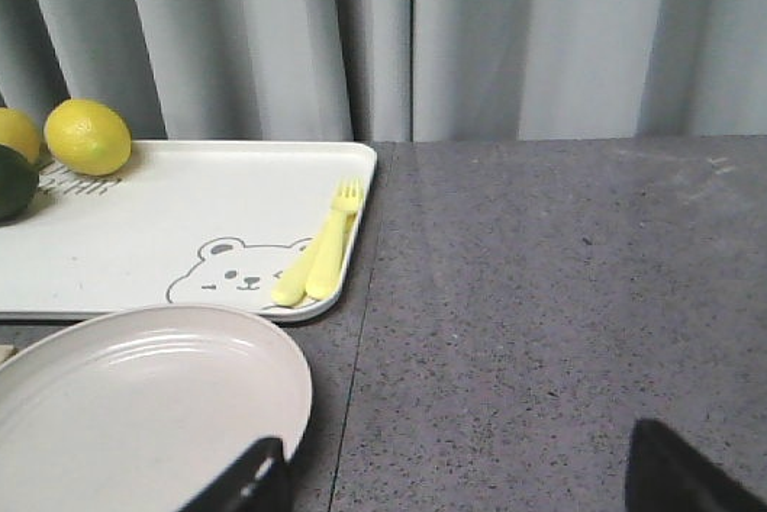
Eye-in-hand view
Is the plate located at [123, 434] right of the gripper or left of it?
left

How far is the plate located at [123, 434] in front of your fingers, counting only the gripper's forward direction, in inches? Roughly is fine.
10in

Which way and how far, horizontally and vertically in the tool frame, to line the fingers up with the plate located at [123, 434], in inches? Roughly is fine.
8in to the left, then 6in down

